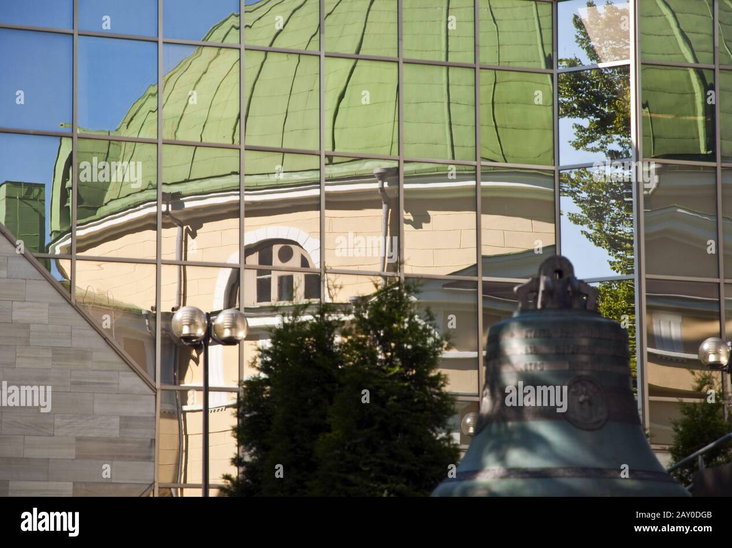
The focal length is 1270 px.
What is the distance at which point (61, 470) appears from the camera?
25.1 metres

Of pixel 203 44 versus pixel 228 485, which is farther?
pixel 203 44

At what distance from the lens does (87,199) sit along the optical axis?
1040 inches

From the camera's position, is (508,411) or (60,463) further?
(60,463)

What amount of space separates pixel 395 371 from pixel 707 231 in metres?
13.7

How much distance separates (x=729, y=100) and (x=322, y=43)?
378 inches

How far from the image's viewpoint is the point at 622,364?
459 inches

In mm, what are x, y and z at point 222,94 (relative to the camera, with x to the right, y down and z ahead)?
(-3130, -3934, 27704)

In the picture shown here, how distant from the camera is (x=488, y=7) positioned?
97.9ft

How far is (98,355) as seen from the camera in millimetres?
25814

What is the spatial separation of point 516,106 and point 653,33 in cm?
363

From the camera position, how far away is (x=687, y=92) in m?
29.6

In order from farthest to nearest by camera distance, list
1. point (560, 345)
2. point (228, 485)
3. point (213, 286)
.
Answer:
point (213, 286)
point (228, 485)
point (560, 345)

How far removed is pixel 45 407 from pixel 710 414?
12.8m

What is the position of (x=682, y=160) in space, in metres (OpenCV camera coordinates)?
(7.33, -2.64, 29.36)

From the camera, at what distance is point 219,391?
2645 centimetres

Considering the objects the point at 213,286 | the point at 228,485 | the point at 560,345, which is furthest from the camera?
the point at 213,286

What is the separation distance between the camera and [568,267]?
37.9ft

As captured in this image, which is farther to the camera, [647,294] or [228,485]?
[647,294]

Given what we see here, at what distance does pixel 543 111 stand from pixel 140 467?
12.4 metres

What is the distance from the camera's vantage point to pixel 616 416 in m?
11.5

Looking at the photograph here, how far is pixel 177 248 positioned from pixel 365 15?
6990 mm

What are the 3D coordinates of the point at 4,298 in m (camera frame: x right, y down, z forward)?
(-7.26, 0.49, 25.52)
